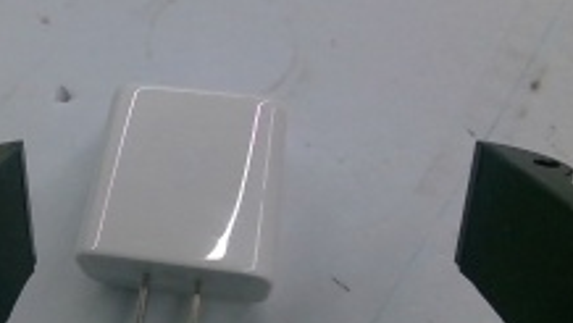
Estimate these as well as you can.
the small white plug adapter @ (185, 198) depth from viewpoint: 13.4 centimeters.
spatial distance the small white plug adapter @ (185, 198) to the spot at (348, 166): 5.8 centimeters.
the spot at (214, 82) camera distance: 18.2 centimeters.
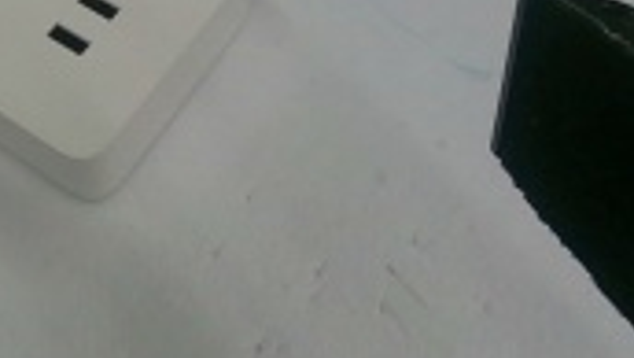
the spot at (540, 352) depth from viewpoint: 23.3 centimeters.
spatial distance the spot at (263, 1) to the spot at (326, 234): 8.1 centimeters.
the spot at (363, 83) camera distance: 25.7 centimeters.
